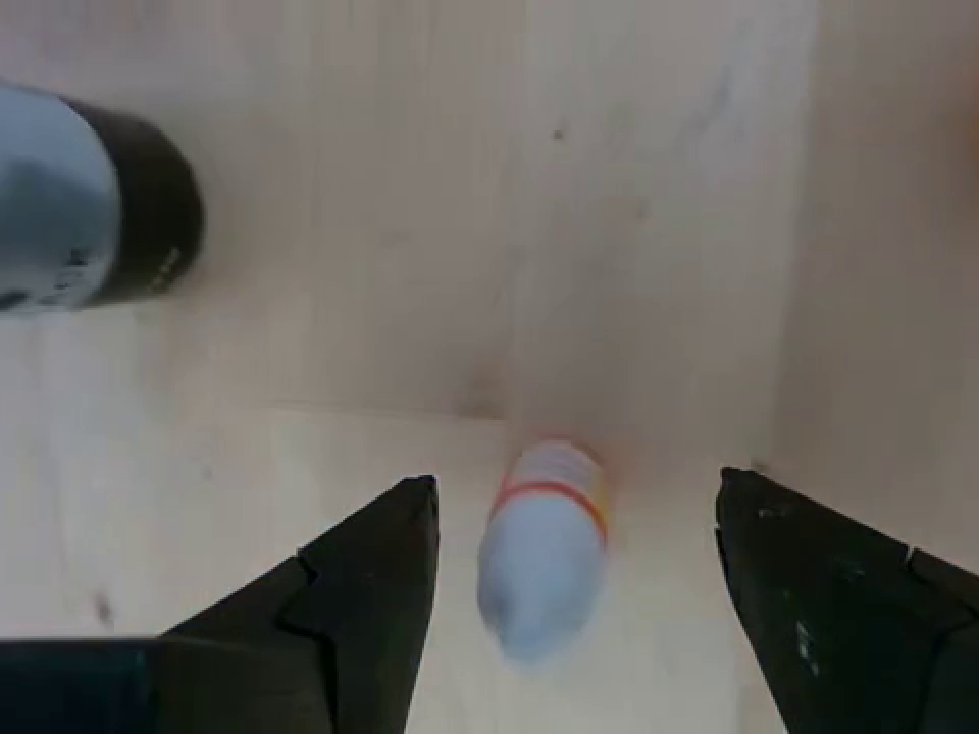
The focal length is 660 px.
What distance is the small bottle @ (543, 539) from the robot's fingertips?
[A] 2.3 cm
[B] 1.1 cm
[C] 4.7 cm
[D] 0.6 cm
[A] 2.3 cm
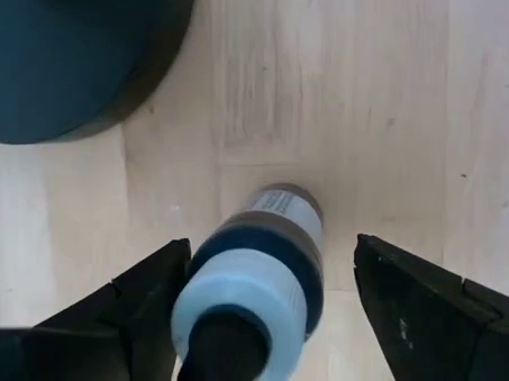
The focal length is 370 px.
What distance is the small bottle from the robot's fingertips?
[A] 4.0 cm
[B] 2.3 cm
[A] 4.0 cm
